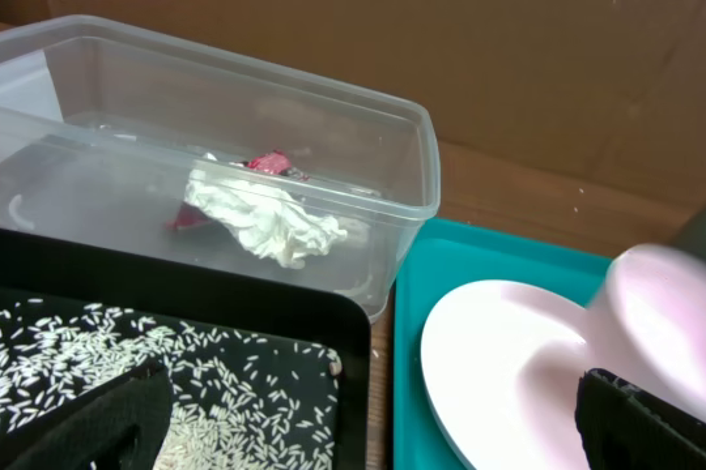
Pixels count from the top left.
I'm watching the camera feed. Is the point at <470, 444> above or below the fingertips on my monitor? Below.
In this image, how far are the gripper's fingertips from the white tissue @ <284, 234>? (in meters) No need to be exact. Roughly 0.19 m.
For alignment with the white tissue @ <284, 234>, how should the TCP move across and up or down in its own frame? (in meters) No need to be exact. 0.06 m left, 0.05 m down.
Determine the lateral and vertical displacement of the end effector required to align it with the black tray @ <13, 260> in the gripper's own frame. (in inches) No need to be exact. 8 in left, 2 in down.
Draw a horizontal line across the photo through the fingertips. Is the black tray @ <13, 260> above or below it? Above.
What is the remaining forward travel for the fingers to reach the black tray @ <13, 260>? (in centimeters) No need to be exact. Roughly 14 cm.
